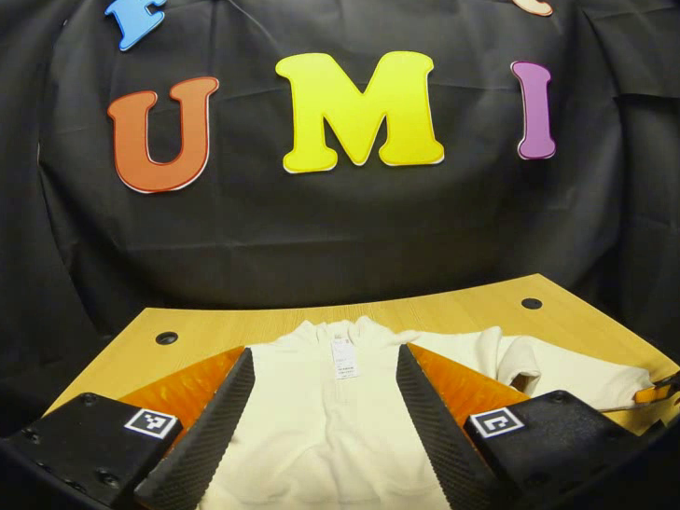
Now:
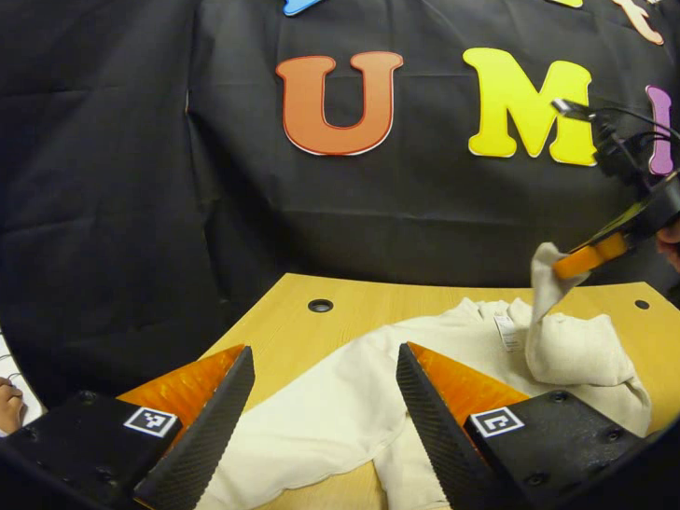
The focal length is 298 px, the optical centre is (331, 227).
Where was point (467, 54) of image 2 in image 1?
[281, 65]
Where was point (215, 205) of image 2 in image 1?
[76, 249]
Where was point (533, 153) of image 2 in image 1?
[358, 161]
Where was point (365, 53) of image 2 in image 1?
[183, 82]
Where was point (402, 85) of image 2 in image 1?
[217, 110]
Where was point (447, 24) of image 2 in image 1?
[264, 35]
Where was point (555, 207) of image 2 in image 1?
[396, 214]
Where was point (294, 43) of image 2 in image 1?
[125, 79]
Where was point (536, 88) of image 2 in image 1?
[360, 88]
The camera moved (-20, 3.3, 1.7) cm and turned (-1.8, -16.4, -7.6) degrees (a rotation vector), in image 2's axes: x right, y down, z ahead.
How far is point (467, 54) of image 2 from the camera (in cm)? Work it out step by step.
Match in image 1: (281, 65)
Lens distortion: too large to triangulate
Depth by eye ~ 50.9 cm
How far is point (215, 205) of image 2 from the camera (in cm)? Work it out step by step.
Match in image 1: (76, 249)
Lens distortion: too large to triangulate
Depth by eye ~ 75.8 cm
